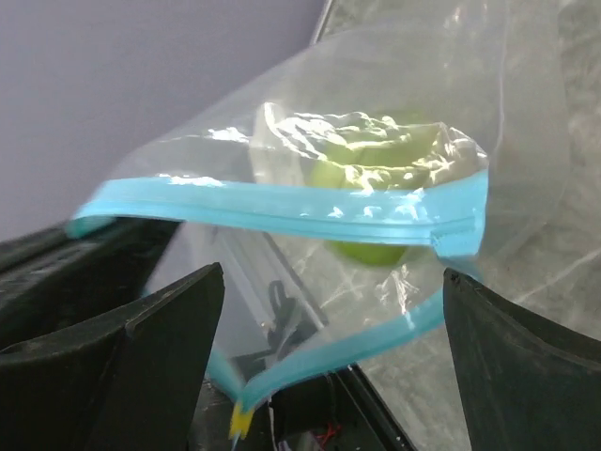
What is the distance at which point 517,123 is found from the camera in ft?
0.83

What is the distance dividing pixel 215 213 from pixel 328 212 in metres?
0.03

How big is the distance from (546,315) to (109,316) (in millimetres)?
242

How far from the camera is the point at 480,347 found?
10.1cm

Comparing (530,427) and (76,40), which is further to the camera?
(76,40)

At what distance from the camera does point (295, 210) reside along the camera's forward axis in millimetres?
107

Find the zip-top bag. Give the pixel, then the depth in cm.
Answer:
[523,123], 25.0 cm

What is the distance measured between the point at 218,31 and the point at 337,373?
0.37 meters

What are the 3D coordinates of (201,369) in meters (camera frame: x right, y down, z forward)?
(-0.031, 0.045, 0.133)

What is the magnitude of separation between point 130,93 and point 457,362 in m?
0.43

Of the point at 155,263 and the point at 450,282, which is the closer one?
the point at 450,282

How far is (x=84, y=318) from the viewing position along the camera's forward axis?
0.465ft

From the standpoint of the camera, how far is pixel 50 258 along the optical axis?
0.424 ft

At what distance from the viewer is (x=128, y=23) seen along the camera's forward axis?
0.41 meters

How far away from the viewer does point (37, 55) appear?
0.39 meters

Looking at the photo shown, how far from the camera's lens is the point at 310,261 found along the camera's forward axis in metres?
0.43

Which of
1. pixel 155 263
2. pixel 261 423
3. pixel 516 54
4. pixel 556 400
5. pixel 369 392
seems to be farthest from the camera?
pixel 369 392

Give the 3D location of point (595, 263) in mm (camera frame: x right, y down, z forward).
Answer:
(170, 22, 216)
